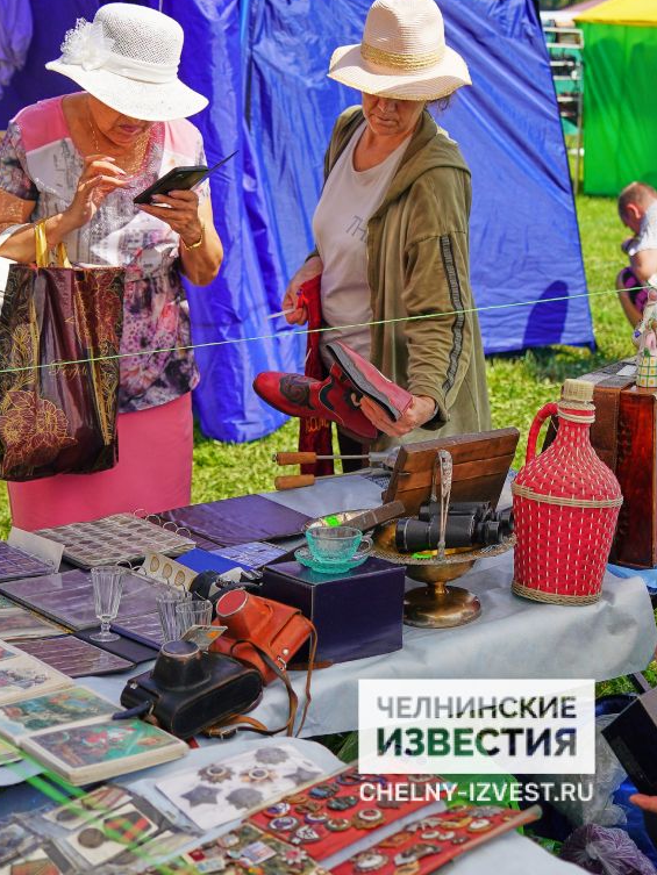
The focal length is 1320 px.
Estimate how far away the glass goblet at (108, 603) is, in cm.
219.9
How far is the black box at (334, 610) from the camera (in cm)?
213.3
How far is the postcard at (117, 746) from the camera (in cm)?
179.0
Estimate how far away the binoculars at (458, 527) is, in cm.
232.2
